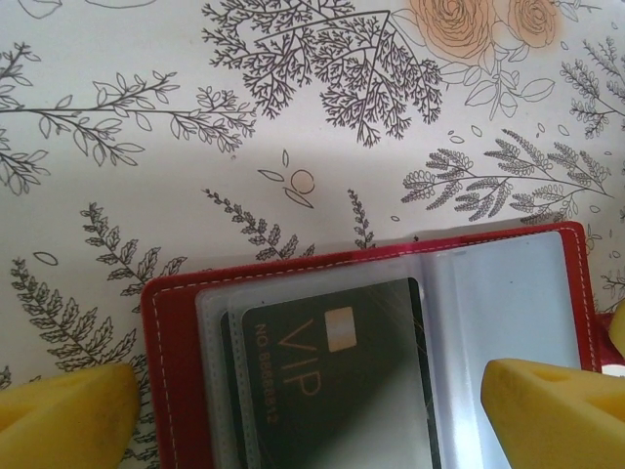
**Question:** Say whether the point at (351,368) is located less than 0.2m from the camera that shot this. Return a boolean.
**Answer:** true

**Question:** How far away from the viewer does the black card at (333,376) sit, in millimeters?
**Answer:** 103mm or so.

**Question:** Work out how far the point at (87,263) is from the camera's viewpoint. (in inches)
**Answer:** Close to 3.6in.

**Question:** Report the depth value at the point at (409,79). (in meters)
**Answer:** Roughly 0.130m.

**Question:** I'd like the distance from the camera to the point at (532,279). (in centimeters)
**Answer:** Maybe 14.1cm.

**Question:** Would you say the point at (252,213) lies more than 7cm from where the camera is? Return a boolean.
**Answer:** true

